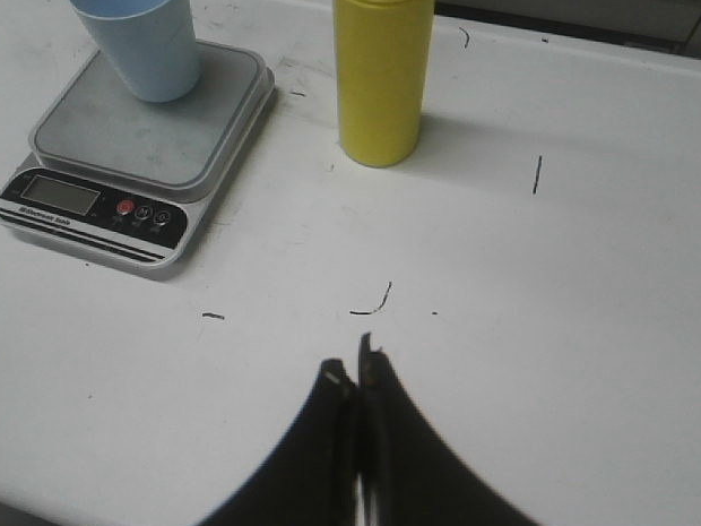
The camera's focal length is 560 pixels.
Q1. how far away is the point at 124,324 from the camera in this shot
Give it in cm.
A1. Depth: 37.1 cm.

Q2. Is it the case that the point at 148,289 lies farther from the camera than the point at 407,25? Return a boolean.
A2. true

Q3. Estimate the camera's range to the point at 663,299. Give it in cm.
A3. 37.5 cm, roughly.

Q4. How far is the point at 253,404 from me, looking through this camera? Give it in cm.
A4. Approximately 34.4 cm.

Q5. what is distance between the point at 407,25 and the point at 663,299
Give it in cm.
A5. Around 24.3 cm, point to point.

